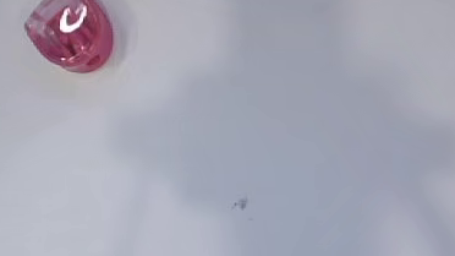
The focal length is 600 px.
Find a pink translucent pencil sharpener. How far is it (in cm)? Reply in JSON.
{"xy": [71, 31], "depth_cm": 29.5}
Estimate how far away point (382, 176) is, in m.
0.289
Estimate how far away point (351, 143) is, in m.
0.292
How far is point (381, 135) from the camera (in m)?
0.289
